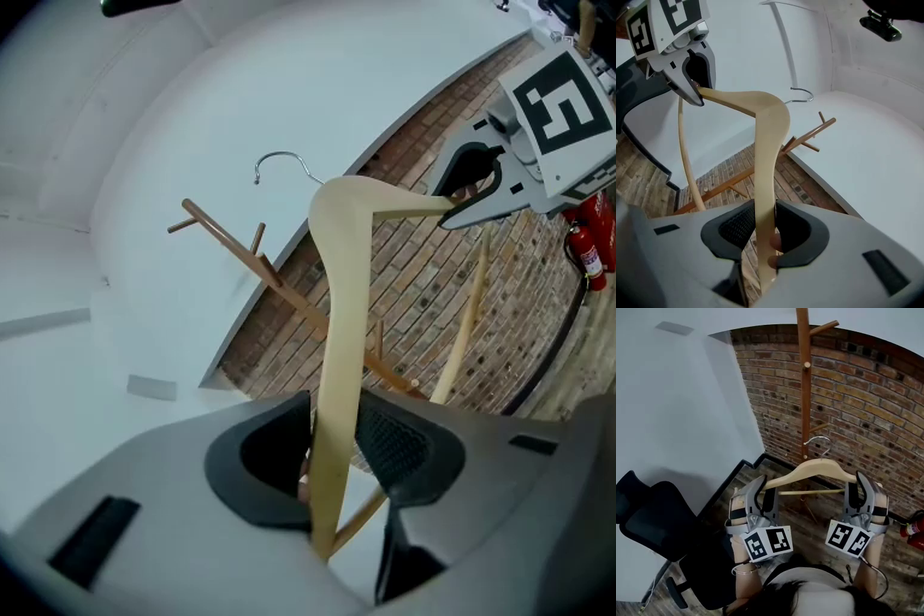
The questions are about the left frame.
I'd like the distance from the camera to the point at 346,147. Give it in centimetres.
~47.4 centimetres.

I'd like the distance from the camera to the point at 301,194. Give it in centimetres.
~52.7 centimetres.

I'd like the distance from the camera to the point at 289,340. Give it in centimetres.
~76.1 centimetres.

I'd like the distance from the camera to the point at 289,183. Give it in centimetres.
~52.9 centimetres.

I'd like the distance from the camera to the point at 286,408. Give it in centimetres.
~8.4 centimetres.

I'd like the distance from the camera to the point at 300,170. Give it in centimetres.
~51.6 centimetres.

